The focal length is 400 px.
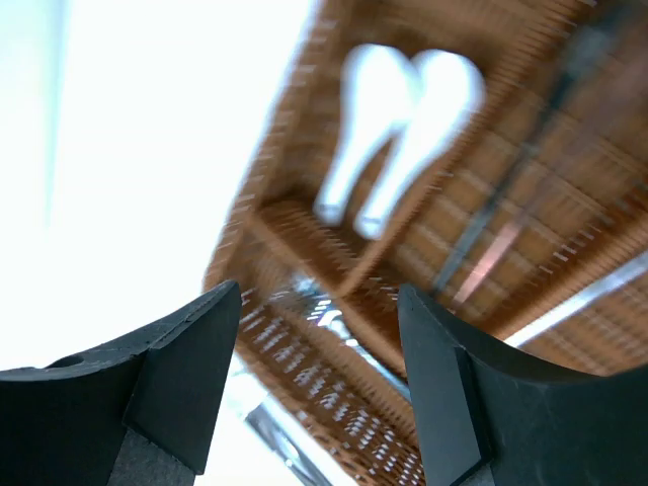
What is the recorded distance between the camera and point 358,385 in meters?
0.353

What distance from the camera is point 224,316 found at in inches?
4.98

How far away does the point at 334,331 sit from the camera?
345mm

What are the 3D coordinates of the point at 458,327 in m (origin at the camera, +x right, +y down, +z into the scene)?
(0.031, 0.022, 0.098)

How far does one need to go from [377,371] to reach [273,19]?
0.953 ft

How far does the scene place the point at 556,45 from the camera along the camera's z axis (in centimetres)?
20.4

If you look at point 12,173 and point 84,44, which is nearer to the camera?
point 84,44

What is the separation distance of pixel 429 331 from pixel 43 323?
2.880 feet

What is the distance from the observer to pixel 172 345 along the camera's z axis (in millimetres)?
88

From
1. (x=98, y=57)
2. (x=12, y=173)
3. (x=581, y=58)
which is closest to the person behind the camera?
(x=581, y=58)

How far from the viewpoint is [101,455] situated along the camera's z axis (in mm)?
64

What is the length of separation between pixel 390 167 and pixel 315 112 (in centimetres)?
6.2

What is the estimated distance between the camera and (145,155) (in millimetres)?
426

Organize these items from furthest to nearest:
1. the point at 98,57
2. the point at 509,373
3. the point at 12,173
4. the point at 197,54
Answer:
the point at 12,173
the point at 98,57
the point at 197,54
the point at 509,373

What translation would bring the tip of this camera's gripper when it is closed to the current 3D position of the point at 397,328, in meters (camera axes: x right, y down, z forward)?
(0.050, 0.041, 0.119)

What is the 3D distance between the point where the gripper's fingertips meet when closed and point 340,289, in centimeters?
11.9

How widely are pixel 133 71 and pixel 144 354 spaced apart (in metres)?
0.404

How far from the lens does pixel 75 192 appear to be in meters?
0.532

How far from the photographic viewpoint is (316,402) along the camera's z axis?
33.6 centimetres

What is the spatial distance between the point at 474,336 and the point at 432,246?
0.625ft

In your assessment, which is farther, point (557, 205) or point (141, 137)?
point (141, 137)

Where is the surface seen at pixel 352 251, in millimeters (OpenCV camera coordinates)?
(15, 9, 306)

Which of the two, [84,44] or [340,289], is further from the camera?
[84,44]

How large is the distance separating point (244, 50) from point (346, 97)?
0.109m

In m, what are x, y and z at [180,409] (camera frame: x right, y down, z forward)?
(-0.035, 0.040, 0.092)

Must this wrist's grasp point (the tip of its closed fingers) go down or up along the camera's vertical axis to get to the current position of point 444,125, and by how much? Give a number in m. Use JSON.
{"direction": "up", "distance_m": 0.085}

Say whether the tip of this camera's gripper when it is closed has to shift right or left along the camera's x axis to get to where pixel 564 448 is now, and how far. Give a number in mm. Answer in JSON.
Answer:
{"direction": "right", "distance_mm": 34}
